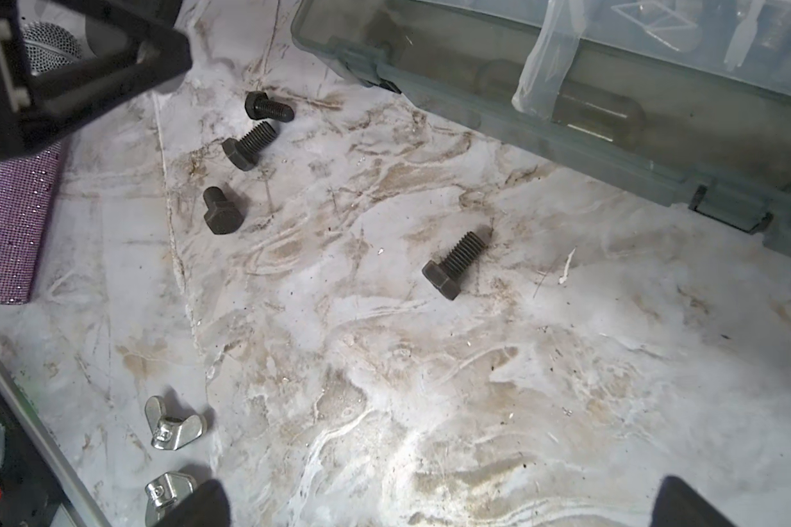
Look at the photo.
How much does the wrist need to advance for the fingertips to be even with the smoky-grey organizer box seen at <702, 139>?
0.144 m

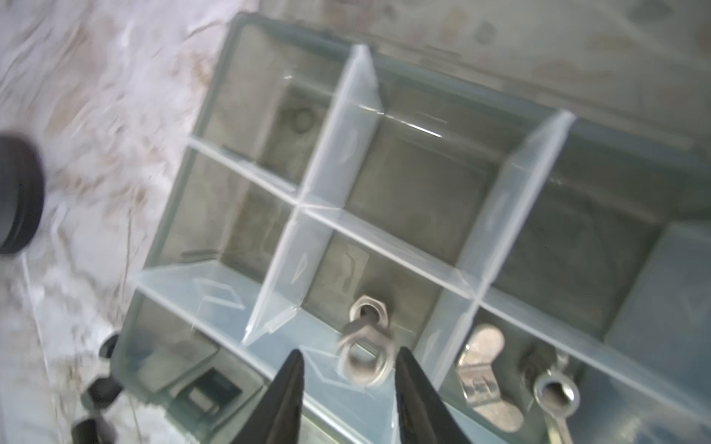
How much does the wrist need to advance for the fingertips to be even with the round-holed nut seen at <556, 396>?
0.005 m

